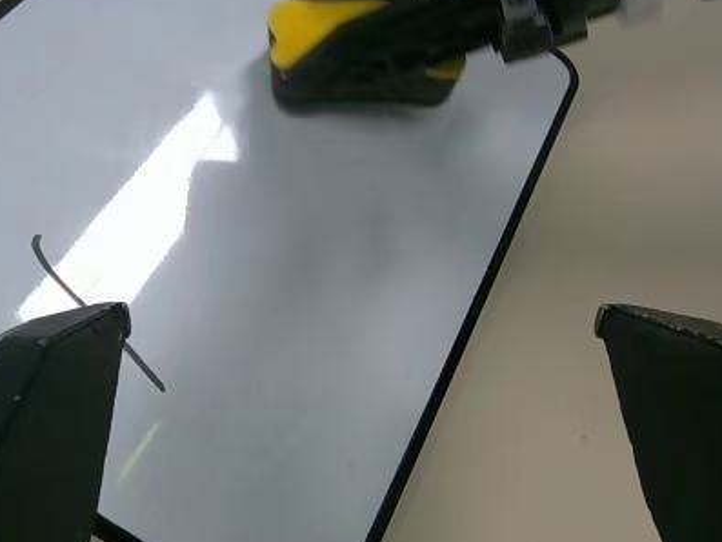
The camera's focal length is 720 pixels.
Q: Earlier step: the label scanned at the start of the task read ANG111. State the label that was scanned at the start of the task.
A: ANG111
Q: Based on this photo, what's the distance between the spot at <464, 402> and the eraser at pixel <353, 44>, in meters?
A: It comes to 0.132 m.
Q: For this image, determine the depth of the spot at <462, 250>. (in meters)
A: Roughly 0.284 m.
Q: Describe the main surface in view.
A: a glossy whiteboard with a black edge
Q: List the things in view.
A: whiteboard, dark curved line, yellow and black object, gripper jaws
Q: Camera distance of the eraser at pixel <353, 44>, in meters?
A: Approximately 0.228 m.
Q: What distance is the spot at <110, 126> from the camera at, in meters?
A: That's 0.233 m.
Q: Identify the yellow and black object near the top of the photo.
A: probably a whiteboard eraser
